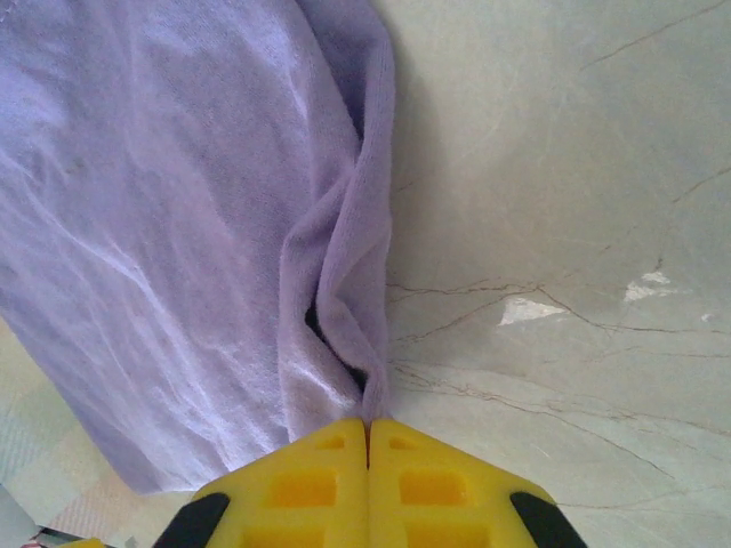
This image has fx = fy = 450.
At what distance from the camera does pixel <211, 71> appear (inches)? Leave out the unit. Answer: 4.3
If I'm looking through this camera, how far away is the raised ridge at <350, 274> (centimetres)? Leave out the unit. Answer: 10.5
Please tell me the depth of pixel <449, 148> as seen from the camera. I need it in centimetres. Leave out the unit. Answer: 9.7
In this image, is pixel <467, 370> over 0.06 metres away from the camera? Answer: yes
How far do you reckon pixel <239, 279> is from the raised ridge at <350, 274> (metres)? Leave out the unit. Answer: 0.045
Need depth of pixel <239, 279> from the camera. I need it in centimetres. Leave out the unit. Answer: 13.4
